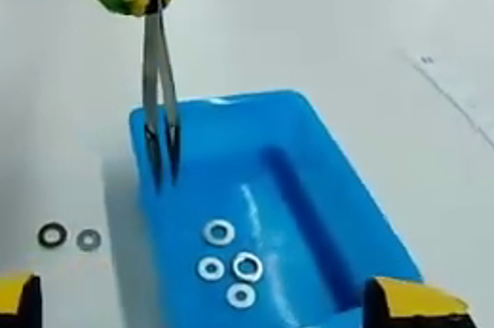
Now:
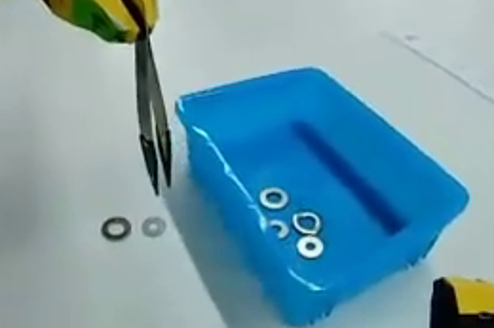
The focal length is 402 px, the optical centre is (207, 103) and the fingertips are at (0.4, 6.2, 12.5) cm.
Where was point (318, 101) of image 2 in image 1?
[293, 129]
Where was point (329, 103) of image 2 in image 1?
[303, 133]
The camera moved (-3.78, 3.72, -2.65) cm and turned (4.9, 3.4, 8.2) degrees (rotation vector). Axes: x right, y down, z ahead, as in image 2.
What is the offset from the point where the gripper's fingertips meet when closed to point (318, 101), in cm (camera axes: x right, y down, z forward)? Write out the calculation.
In image 1: (293, 129)
Lens distortion: small
Corrected for the turn = (293, 129) rotated by (-4.9, -3.4, -8.2) degrees = (274, 152)
Shift in y = 152 - 101 = 51 px
Pixels from centre = 152 - 103 = 49 px
Depth = (focal length × move down - pixels from centre × move ahead) / shift = (402 × 3.72 - 49 × (-2.65)) / 51 = (1495.44 - (-129.85)) / 51 = 1625.29 / 51 = 31.9 cm
Right of the camera ≈ 9.0 cm
Down from the camera ≈ -0.1 cm
From the fingertips = (right, down, depth) - fingertips = (9.0, -0.1, 31.9) - (0.4, 6.2, 12.5) = (8.6, -6.3, 19.4) cm
Would the fingertips close on that exact spot? no
